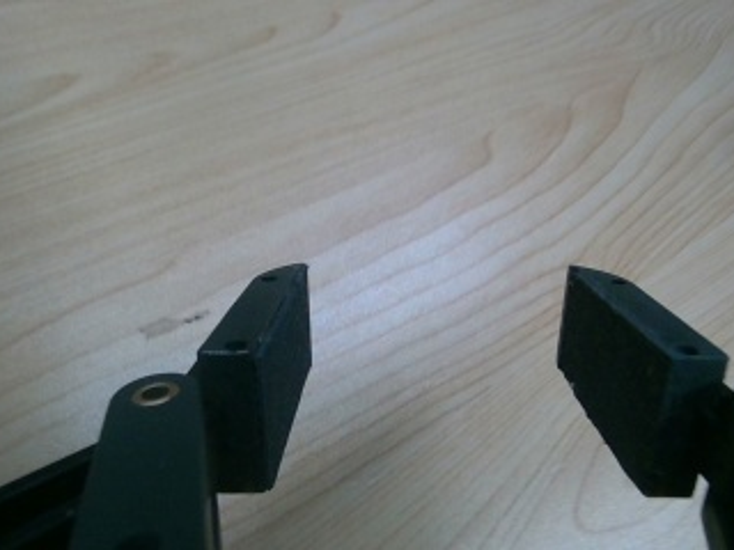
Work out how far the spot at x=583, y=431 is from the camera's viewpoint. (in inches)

5.8 inches

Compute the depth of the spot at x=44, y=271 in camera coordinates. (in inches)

5.9 inches

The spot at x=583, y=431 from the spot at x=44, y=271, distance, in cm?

16.7 centimetres

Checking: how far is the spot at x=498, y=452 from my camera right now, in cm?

14.1 centimetres

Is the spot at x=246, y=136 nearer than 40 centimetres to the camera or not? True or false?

true

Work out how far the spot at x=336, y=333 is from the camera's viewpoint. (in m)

0.152 metres

